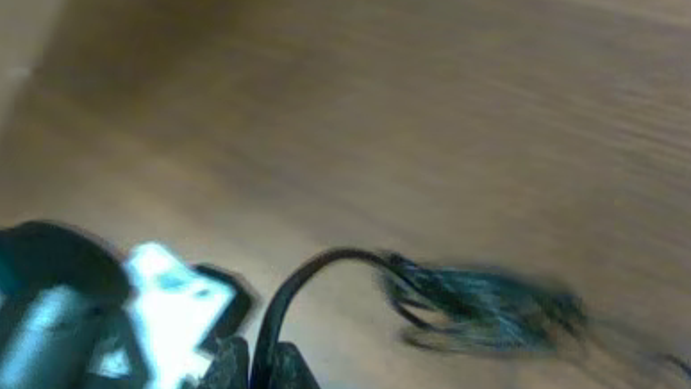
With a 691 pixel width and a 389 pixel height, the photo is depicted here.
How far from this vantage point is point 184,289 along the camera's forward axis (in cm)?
30.5

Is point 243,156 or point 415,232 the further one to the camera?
point 243,156

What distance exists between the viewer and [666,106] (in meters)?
0.46

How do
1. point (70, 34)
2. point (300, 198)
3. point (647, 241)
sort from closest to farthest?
point (647, 241) < point (300, 198) < point (70, 34)

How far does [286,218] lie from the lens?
0.56 m

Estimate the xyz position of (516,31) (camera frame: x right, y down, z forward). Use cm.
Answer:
(14.6, -14.2, 51.5)

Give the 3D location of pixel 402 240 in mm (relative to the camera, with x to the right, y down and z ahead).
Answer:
(47, 39, 516)

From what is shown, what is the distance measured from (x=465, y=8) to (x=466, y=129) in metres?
0.12

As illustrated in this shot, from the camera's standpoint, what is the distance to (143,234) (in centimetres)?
63.1

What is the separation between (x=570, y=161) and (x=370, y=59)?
0.20 m

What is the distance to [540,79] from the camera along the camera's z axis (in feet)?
1.64

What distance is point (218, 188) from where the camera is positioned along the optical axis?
60.3 cm

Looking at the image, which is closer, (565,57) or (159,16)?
(565,57)

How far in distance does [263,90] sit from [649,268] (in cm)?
37.8

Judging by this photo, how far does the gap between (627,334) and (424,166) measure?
7.66 inches

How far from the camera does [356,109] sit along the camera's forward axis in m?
0.56

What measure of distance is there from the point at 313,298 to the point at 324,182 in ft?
0.35

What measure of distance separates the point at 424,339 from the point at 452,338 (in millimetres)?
23

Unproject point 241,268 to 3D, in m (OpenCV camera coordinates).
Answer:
(-0.104, 0.073, 0.571)

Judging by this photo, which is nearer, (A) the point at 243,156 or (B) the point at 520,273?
(B) the point at 520,273

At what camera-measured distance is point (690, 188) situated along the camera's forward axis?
0.44 m

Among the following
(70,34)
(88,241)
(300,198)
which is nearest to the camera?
(88,241)

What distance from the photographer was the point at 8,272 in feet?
0.62
